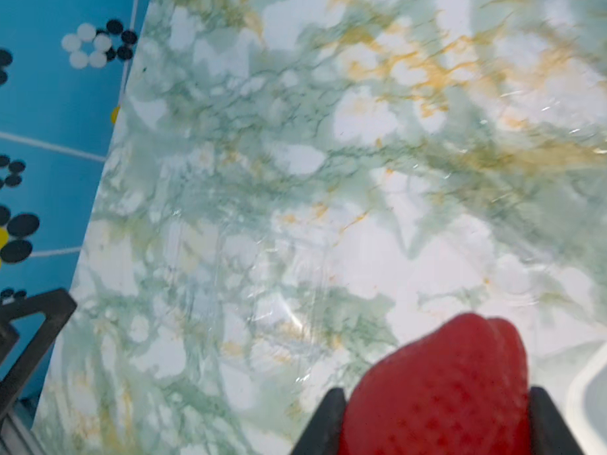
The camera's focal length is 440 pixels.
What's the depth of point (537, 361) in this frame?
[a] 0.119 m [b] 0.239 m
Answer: [b] 0.239 m
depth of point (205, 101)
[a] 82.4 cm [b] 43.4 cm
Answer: [b] 43.4 cm
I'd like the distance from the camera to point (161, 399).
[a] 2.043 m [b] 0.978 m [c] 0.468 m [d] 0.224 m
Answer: [c] 0.468 m
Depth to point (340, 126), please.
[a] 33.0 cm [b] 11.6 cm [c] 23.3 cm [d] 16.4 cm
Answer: [a] 33.0 cm
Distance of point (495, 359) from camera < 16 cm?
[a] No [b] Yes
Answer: [b] Yes
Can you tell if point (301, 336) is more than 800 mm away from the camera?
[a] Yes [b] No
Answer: [b] No
